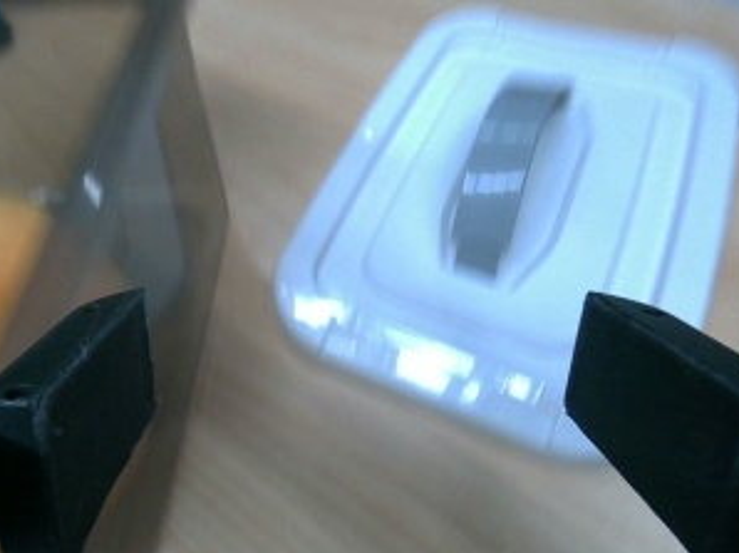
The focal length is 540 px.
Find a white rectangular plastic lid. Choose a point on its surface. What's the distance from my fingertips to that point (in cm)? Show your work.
Where the fingertips would meet: at (349, 328), depth ≈ 11.2 cm
White rectangular plastic lid: at (526, 234), depth ≈ 23.9 cm
Ahead = object depth − fingertip depth = 23.9 − 11.2 = 12.7 cm
Right of the fingertips ≈ 8.9 cm
Down from the fingertips ≈ -3.4 cm
Total distance = √(ahead² + right² + down²) = √(12.7² + 8.9² + (-3.4)²) = 15.9 cm
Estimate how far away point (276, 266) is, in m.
0.258
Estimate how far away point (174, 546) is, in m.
0.199
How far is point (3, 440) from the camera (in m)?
0.059
